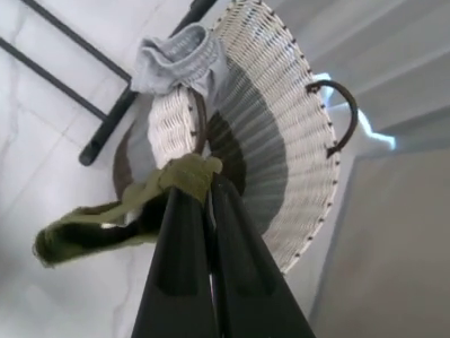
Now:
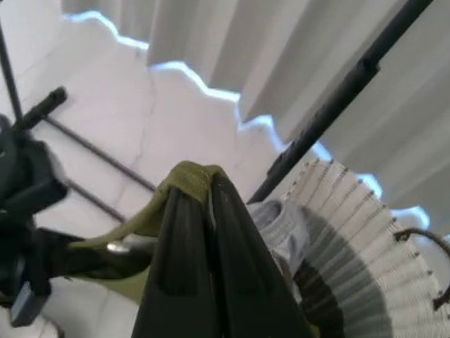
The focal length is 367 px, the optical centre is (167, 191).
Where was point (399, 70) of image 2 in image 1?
out of view
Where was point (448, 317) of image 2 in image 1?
[336, 163]
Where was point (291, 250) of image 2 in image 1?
[209, 87]
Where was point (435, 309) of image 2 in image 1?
[328, 157]
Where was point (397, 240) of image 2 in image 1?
[307, 92]
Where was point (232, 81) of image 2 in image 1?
out of view
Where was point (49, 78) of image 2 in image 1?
out of view
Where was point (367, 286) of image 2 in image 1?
[272, 139]
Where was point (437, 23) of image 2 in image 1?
out of view
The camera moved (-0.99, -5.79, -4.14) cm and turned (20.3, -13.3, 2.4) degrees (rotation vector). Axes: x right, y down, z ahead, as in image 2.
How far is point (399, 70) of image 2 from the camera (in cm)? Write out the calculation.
Match in image 1: out of view, so can't triangulate
Estimated depth: about 99.5 cm
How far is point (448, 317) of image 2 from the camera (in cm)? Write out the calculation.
Match in image 1: (336, 163)
Lens distortion: too large to triangulate
Estimated depth: about 61.9 cm
